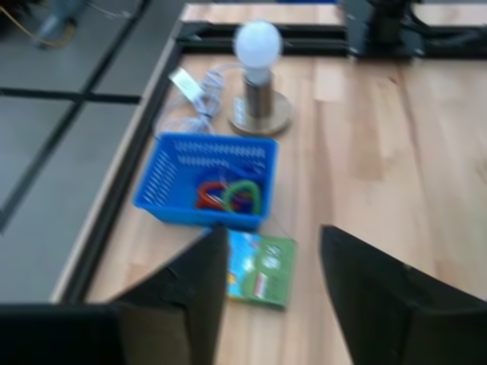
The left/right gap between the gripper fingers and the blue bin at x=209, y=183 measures 58 mm left.
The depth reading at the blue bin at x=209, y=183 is 409 mm.
